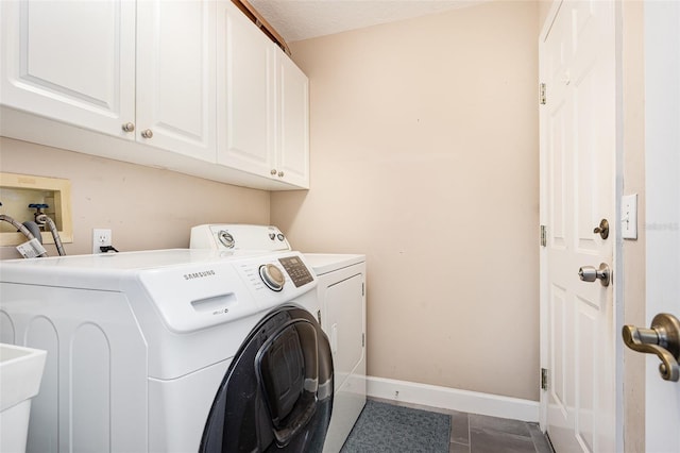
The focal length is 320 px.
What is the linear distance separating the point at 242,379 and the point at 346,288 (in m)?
0.97

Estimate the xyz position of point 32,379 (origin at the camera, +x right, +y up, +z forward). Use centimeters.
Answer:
(-56, -28, 58)

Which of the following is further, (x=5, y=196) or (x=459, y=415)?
(x=459, y=415)

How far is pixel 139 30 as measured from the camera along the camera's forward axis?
1098 mm

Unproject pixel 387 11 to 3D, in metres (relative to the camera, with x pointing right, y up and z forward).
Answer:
(0.30, 1.35, 2.02)

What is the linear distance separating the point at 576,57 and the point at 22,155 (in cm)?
204

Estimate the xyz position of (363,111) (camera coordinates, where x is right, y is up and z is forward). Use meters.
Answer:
(0.16, 0.79, 2.20)

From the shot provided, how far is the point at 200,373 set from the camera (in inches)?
27.0

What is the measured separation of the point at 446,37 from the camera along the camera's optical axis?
2.01 metres

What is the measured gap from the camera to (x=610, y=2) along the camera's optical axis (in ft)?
3.07

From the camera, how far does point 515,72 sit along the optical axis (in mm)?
1871

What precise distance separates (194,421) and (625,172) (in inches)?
47.7

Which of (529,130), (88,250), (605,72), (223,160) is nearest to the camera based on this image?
(605,72)

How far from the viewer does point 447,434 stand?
171 cm

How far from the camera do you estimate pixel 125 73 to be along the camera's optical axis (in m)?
1.06

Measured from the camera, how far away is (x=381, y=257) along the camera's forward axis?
84.6 inches

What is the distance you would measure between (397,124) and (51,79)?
173cm

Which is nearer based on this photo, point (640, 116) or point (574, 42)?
point (640, 116)

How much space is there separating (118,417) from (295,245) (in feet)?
5.64

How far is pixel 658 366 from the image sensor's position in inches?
20.2

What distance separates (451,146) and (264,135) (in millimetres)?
1135

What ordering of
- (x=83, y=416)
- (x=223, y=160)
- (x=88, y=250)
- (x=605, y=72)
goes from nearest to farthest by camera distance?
(x=83, y=416), (x=605, y=72), (x=88, y=250), (x=223, y=160)
